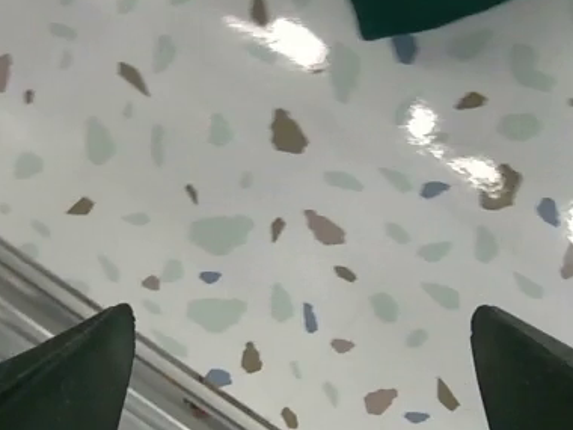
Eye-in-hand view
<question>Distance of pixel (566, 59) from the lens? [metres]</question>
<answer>0.201 metres</answer>
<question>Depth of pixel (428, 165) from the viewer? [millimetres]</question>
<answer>231 millimetres</answer>
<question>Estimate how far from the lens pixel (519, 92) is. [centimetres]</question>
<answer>21.0 centimetres</answer>
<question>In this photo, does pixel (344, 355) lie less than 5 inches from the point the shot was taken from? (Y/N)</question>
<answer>N</answer>
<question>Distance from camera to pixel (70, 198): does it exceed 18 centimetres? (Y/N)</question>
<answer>Y</answer>
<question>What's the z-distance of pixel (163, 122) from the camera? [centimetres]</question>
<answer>26.6 centimetres</answer>
